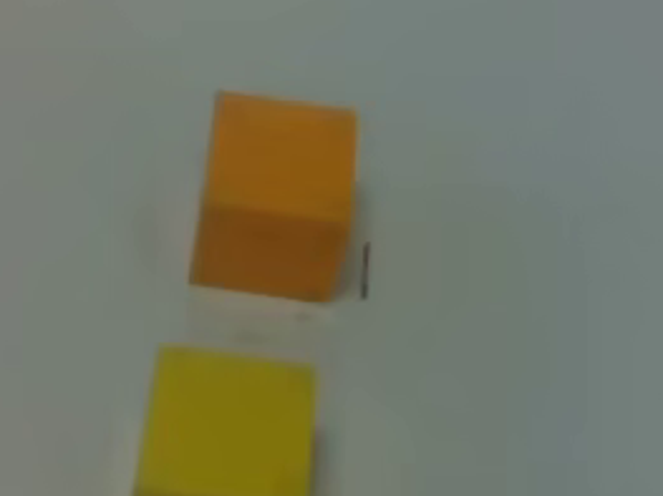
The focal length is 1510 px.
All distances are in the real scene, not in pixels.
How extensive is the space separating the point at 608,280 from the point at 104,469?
0.16 metres

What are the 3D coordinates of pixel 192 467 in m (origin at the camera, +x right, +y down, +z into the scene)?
(-0.032, 0.051, 0.351)

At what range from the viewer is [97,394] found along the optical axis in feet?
1.32

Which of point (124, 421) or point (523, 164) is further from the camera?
point (523, 164)

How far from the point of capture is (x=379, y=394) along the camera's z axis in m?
0.42

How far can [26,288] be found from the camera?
41.9 cm

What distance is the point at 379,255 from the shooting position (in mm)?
447

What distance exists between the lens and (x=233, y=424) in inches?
14.17

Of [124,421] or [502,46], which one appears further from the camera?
[502,46]

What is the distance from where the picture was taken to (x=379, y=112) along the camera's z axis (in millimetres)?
483

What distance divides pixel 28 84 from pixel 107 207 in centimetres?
5.3

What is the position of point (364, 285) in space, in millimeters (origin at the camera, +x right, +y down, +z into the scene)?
(10, 11, 439)

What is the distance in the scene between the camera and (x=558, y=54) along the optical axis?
0.52 m

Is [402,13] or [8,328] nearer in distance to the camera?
[8,328]

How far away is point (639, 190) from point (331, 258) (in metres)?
0.12

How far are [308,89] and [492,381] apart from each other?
11.9 cm

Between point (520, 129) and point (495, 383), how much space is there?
10.1 cm

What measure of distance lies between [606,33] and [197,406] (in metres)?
0.23

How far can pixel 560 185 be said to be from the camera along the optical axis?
0.48 m

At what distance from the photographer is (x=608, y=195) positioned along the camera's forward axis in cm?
47.6

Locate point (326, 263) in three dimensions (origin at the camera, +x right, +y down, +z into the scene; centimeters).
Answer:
(-0.1, 0.4, 41.4)
